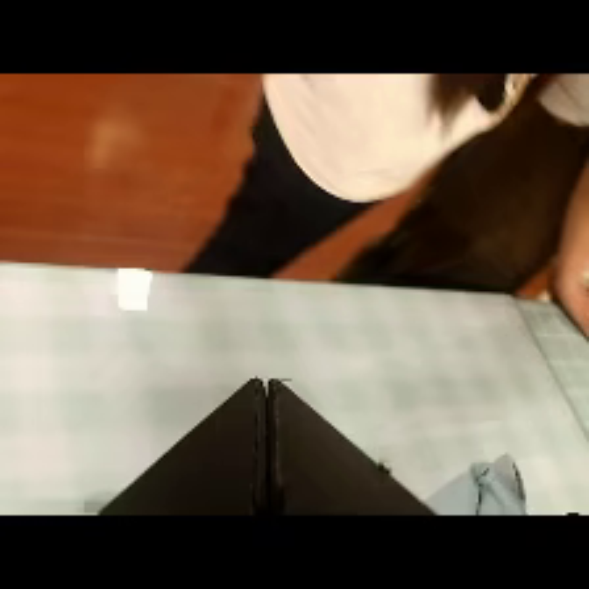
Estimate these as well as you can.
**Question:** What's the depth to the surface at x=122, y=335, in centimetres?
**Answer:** 61.5

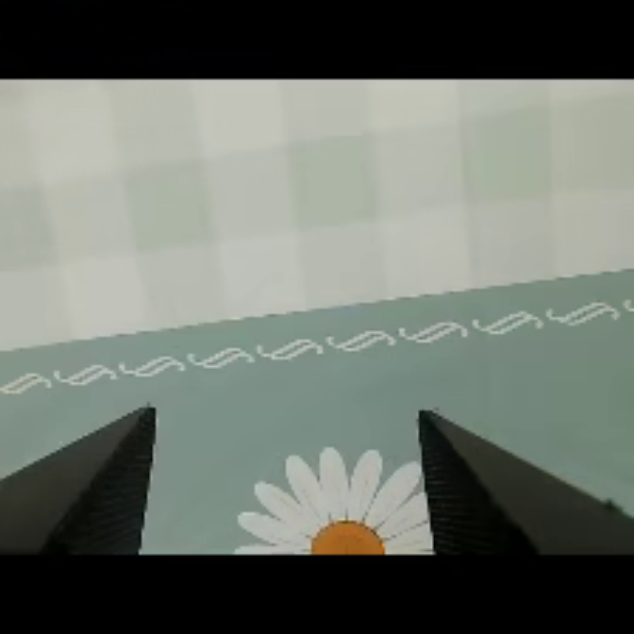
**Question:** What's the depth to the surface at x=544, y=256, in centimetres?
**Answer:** 31.4

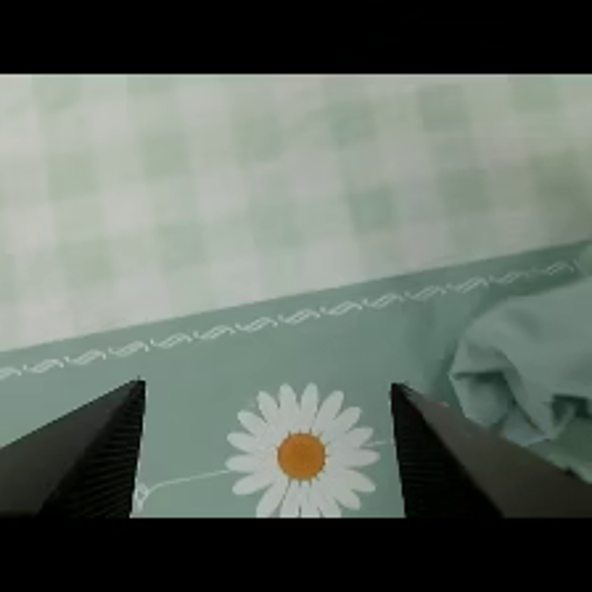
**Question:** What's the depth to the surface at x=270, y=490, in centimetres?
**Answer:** 49.8

